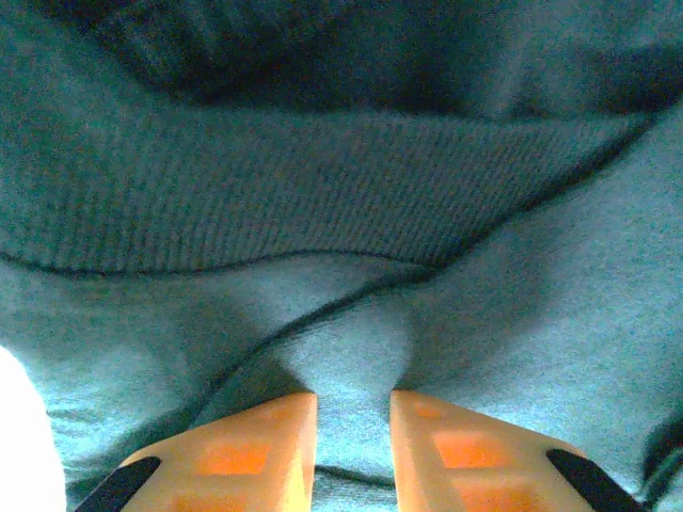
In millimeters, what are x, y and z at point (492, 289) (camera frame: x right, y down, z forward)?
(24, 5, 67)

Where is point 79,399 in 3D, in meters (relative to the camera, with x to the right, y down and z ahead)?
(-0.047, 0.025, 0.072)

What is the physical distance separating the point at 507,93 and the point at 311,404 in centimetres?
6.6

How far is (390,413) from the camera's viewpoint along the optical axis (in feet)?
0.297

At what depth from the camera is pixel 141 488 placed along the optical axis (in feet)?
0.184

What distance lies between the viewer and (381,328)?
0.227ft

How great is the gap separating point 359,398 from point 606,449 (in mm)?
68

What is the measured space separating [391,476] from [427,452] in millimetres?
50

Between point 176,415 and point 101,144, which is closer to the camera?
point 101,144

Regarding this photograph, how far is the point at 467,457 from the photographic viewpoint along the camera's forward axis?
0.072 meters

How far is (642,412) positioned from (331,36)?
105 mm

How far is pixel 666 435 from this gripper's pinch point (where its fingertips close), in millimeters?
82

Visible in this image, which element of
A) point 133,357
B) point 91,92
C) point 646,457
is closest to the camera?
point 91,92

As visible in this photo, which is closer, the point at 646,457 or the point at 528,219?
the point at 528,219

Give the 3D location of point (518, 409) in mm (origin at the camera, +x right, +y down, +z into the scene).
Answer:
(37, 32, 87)

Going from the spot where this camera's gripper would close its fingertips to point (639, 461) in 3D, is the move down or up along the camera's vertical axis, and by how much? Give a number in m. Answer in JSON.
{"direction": "down", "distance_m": 0.021}

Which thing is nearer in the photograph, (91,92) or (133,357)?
(91,92)

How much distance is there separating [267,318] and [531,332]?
0.152 feet

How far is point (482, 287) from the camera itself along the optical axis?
67 mm

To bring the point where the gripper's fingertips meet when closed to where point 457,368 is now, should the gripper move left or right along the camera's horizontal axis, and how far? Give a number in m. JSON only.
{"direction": "right", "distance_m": 0.020}

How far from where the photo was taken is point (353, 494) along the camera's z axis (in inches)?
4.22

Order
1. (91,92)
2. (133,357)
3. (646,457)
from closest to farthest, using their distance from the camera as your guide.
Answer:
1. (91,92)
2. (133,357)
3. (646,457)

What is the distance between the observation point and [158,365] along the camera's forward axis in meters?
0.069

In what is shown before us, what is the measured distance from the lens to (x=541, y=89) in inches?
1.98

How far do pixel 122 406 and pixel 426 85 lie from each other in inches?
2.90

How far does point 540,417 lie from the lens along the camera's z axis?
3.55 inches

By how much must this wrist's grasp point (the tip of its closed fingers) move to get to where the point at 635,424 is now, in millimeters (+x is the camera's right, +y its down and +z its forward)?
(67, 5, 3)
